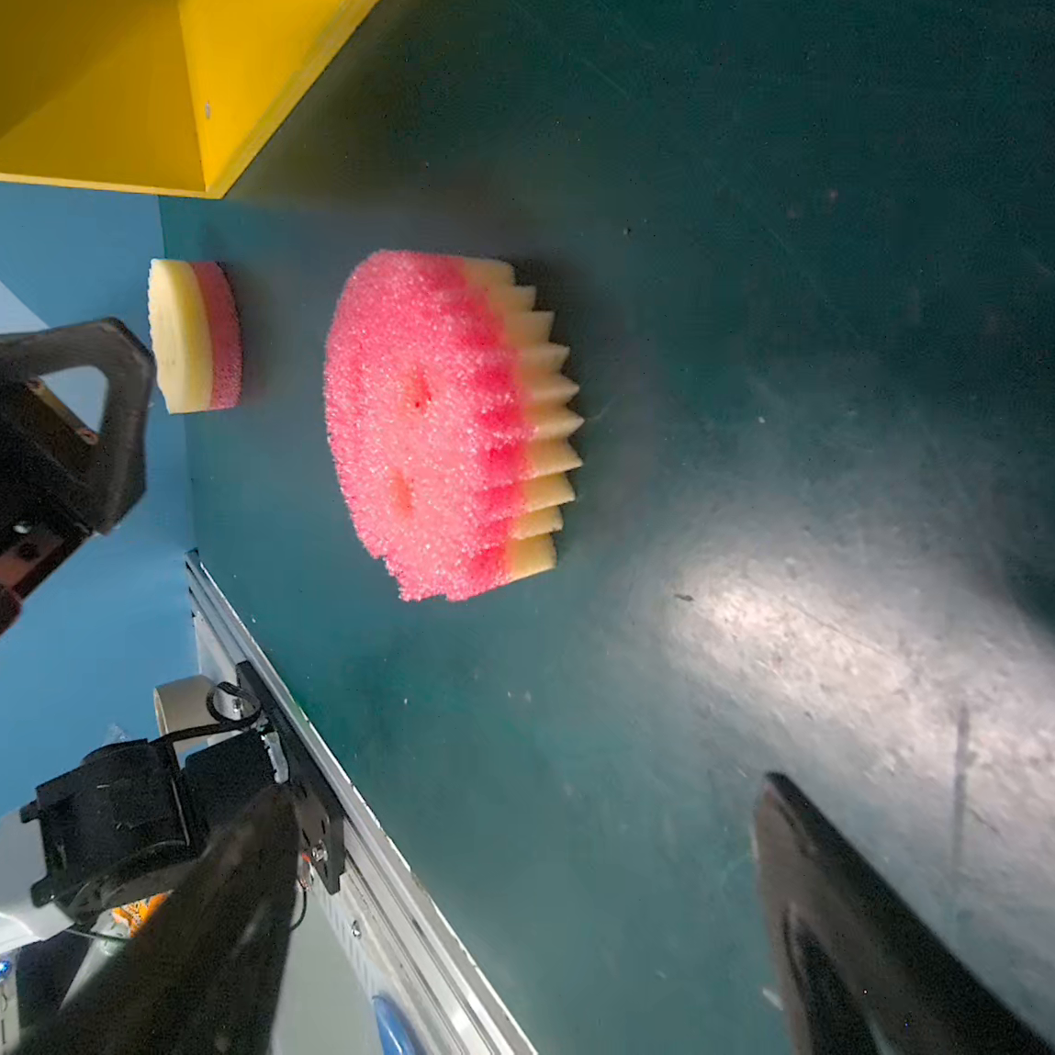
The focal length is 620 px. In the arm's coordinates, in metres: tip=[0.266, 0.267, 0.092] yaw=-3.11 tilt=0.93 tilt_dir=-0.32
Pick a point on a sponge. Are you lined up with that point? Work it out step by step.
Sponge: at (449, 421)
Where the gripper would land if lowered straight down: (779, 640)
Offset right in the image: about -0.078 m
Offset up in the image: about 0.043 m
Image right, in the arm's axes = (cos(yaw), sin(yaw)) = (cos(-3.11), sin(-3.11)) = (-1.000, -0.032)
Image up, in the arm's axes = (-sin(yaw), cos(yaw)) = (0.032, -1.000)
Move = offset right * image right + offset up * image up = -0.078 * (-1.000, -0.032) + 0.043 * (0.032, -1.000) = (0.079, -0.041) m
New position = tip + move = (0.266, 0.267) + (0.079, -0.041) = (0.345, 0.226) m
Distance to move = sqrt(0.079^2 + (-0.041)^2) = 0.089 m
Lined up (within 0.02 m)? 0.089 >= 0.02, so no
